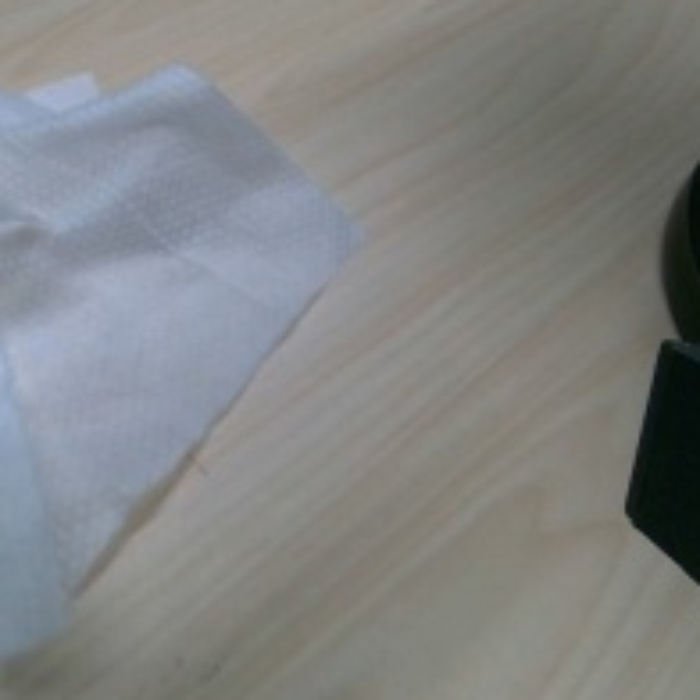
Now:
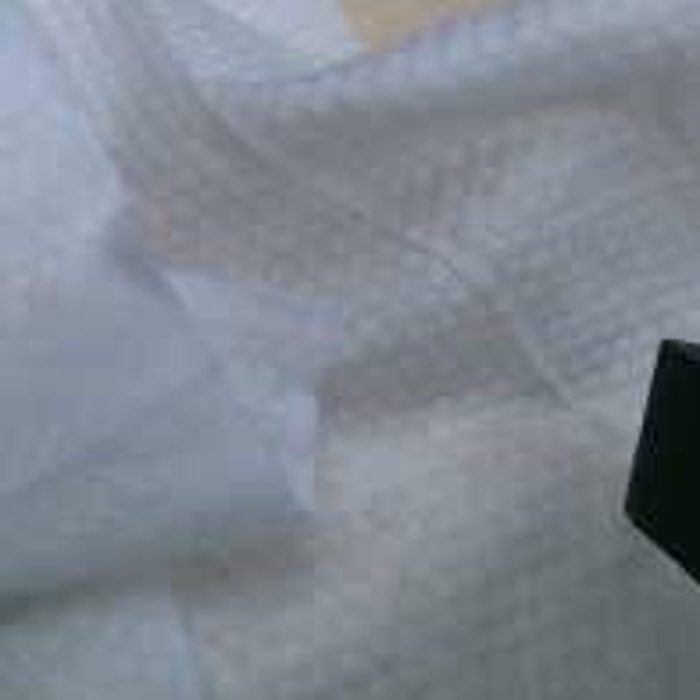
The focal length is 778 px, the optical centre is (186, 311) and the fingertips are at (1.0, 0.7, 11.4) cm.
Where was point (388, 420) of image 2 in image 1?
[88, 261]
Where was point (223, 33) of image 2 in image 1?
[24, 109]
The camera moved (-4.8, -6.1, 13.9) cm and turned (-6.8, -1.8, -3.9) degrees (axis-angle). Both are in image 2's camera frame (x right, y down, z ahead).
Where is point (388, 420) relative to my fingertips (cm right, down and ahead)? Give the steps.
In image 1: (88, 261)
Lens distortion: small
Corrected for the turn = (88, 261) rotated by (6.8, 1.8, 3.9) degrees = (118, 162)
Parallax in x = 118 - 388 = -270 px
Pixels from centre = 118 - 186 = -68 px
Depth = (focal length · move right - pixels from centre · move ahead) / parallax = (778 · (-4.8) - (-68) · 13.9) / (-270) = (-3734.4 - (-945.2)) / (-270) = -2789.2 / (-270) = 10.3 cm
Right of the camera = (x - centre x) · depth / focal length = (388 - 186) · 10.3 / 778 = 2.7 cm
Down from the camera = (y - centre y) · depth / focal length = (420 - 311) · 10.3 / 778 = 1.4 cm
Offset = (right, down, depth) - fingertips = (2.7, 1.4, 10.3) - (1.0, 0.7, 11.4) = (1.7, 0.7, -1.1) cm
Between the fingers? yes
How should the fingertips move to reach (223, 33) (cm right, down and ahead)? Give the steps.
In image 1: (24, 109)
Lens distortion: small
Corrected for the turn = (24, 109) rotated by (6.8, 1.8, 3.9) degrees = (61, -2)
Parallax in x = 61 - 223 = -162 px
Pixels from centre = 61 - 186 = -125 px
Depth = (focal length · move right - pixels from centre · move ahead) / parallax = (778 · (-4.8) - (-125) · 13.9) / (-162) = (-3734.4 - (-1737.5)) / (-162) = -1996.9 / (-162) = 12.3 cm
Right of the camera = (x - centre x) · depth / focal length = (223 - 186) · 12.3 / 778 = 0.6 cm
Down from the camera = (y - centre y) · depth / focal length = (33 - 311) · 12.3 / 778 = -4.4 cm
Offset = (right, down, depth) - fingertips = (0.6, -4.4, 12.3) - (1.0, 0.7, 11.4) = (-0.4, -5.1, 0.9) cm
Between the fingers? no
